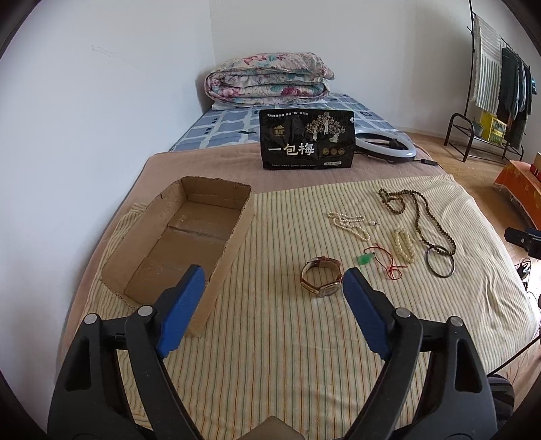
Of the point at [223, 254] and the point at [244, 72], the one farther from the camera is the point at [244, 72].
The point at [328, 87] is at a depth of 102.0 cm.
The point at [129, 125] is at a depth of 47.7 cm.
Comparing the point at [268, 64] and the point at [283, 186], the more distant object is the point at [268, 64].
